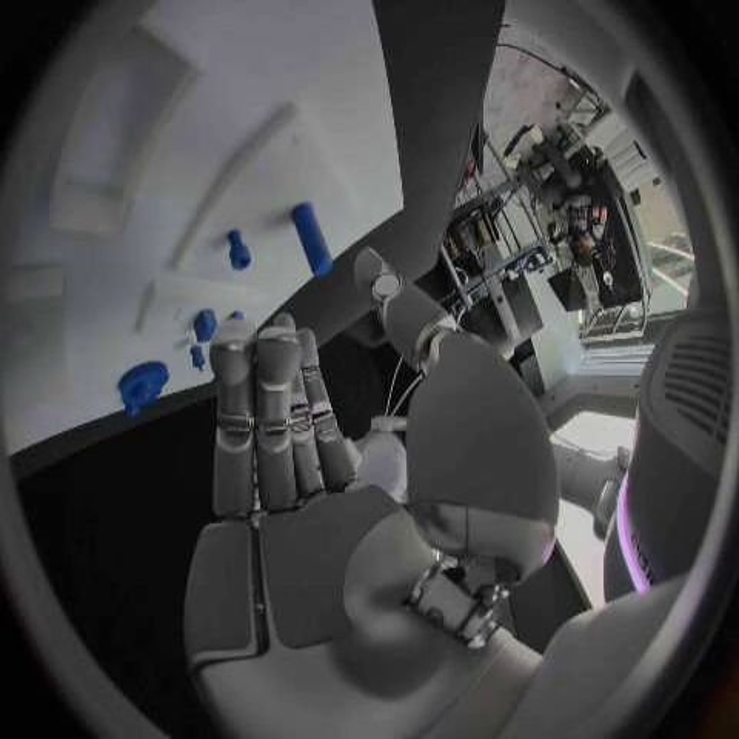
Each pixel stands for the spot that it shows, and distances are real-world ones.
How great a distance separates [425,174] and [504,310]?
113.3cm

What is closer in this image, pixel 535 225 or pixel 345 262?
pixel 345 262

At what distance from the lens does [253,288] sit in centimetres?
19.2

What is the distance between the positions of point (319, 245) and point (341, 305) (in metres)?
0.327

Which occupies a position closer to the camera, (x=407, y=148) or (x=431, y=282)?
(x=407, y=148)

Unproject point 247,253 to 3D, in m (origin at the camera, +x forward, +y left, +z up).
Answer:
(0.113, 0.075, 0.059)

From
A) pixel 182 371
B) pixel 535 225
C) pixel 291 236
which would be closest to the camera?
pixel 291 236

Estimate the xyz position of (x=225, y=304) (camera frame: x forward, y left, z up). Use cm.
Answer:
(17.8, 13.9, 5.2)

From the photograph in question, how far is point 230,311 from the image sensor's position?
19.5cm

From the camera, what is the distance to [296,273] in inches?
8.73

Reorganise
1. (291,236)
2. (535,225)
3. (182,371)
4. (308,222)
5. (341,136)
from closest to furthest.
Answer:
(341,136)
(308,222)
(291,236)
(182,371)
(535,225)

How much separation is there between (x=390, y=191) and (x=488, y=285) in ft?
3.693

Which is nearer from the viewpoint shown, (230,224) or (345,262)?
(230,224)

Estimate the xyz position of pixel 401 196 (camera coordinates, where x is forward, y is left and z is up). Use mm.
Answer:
(193, -41, 150)

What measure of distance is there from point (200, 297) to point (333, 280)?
0.200 metres

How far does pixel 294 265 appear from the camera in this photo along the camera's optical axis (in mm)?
205

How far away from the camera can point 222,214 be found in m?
0.095

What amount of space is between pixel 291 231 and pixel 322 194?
3.6 centimetres

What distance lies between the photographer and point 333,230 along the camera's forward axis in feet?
0.615

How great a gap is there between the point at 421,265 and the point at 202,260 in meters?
0.492

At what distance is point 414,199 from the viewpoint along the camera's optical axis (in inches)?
8.43

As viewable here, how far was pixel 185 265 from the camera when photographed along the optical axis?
0.105 m

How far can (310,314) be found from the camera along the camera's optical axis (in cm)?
38.7
